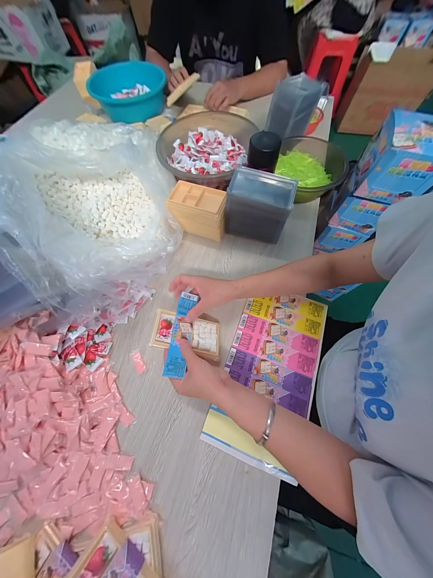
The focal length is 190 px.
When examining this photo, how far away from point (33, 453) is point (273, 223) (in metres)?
0.63

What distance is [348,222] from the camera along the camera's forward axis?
652 millimetres

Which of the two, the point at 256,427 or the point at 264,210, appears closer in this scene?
the point at 256,427

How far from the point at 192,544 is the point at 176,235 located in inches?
22.04

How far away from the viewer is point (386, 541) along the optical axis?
181 mm

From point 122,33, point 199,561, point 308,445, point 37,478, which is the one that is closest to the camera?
point 308,445

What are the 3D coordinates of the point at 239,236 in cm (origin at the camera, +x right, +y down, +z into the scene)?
(6.3, -14.2, 51.5)

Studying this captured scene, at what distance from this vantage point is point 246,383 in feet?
1.22

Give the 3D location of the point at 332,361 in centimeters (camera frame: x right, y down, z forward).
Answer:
(23.6, 14.7, 38.3)

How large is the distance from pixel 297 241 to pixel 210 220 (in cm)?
26.5

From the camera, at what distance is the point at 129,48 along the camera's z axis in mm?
1180

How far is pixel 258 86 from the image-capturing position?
81.2cm

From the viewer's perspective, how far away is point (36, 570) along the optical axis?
27.1cm

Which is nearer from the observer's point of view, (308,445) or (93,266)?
(308,445)

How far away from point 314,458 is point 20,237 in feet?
1.92

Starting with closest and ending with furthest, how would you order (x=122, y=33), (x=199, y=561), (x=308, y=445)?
(x=308, y=445) < (x=199, y=561) < (x=122, y=33)

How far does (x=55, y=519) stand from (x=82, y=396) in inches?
6.69

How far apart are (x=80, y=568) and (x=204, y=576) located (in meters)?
0.17

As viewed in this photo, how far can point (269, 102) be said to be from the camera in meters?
0.86

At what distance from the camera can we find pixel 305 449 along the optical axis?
24.9cm

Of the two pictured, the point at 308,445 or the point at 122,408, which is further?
the point at 122,408

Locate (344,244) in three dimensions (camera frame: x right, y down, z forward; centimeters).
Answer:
(49.8, -17.2, 73.1)

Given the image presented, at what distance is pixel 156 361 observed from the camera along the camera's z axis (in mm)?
401
